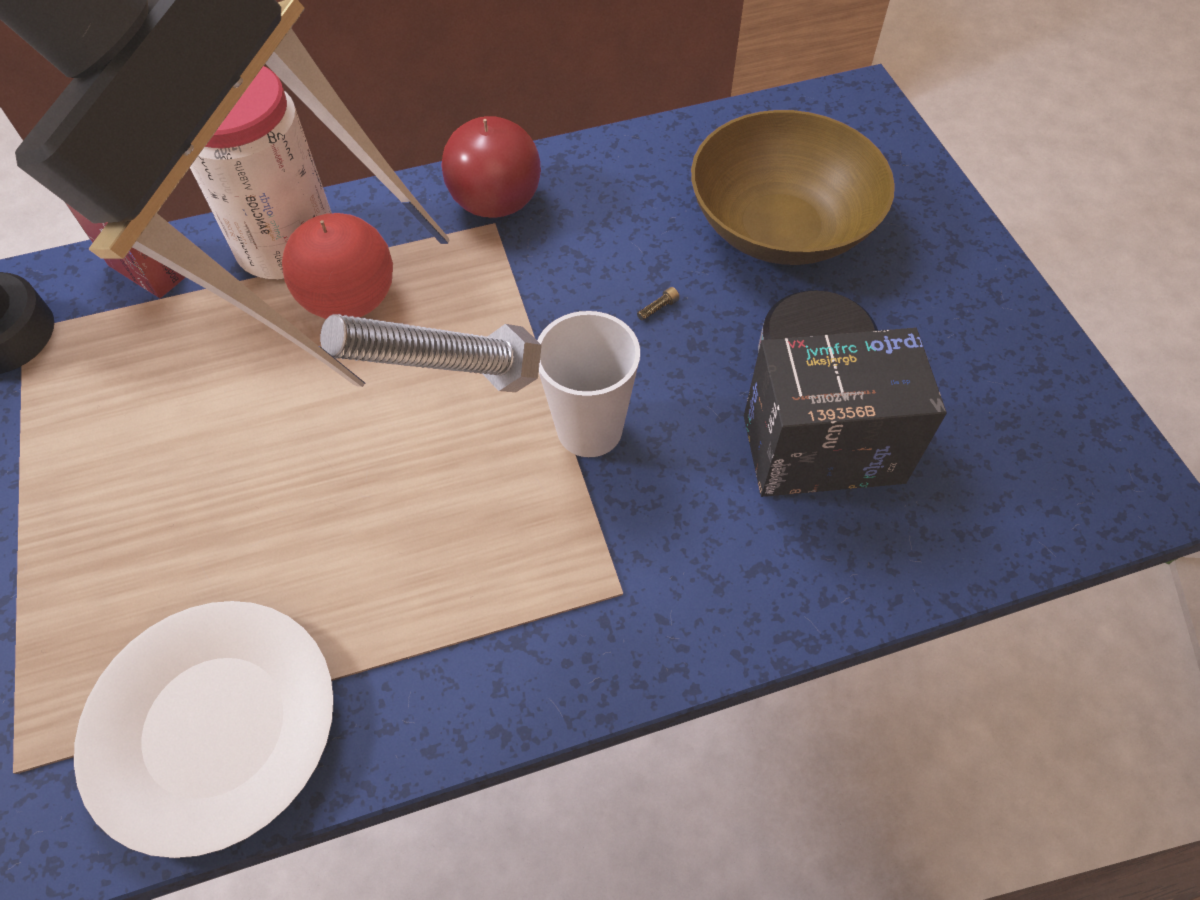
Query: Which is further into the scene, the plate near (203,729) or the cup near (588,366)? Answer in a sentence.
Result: Of the plate near (203,729) and the cup near (588,366), the one sitting further away is the cup.
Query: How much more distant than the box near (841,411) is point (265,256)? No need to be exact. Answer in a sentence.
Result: Taking the box near (841,411) as the reference, point (265,256) is farther away by 14 cm.
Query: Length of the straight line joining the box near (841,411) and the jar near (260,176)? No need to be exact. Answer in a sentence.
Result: The straight-line distance between the box near (841,411) and the jar near (260,176) is 43 cm.
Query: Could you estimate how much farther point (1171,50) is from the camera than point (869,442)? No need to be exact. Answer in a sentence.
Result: Subtracting the depth of point (869,442) from that of point (1171,50) gives 176 cm.
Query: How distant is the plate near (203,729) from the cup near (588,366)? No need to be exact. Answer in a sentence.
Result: Going straight from the cup near (588,366) to the plate near (203,729) covers 33 cm.
